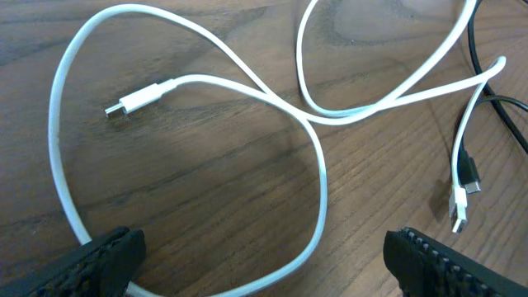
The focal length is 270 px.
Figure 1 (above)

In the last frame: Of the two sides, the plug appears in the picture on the right.
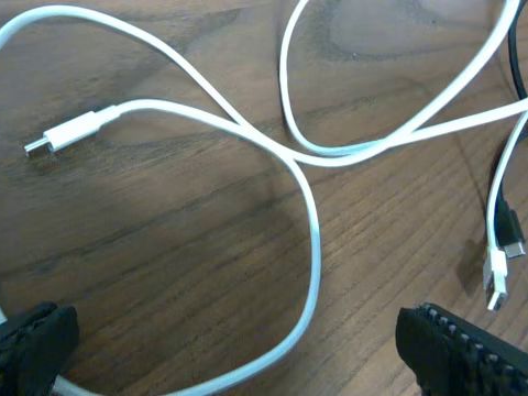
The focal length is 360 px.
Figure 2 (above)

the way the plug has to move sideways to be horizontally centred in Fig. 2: left.
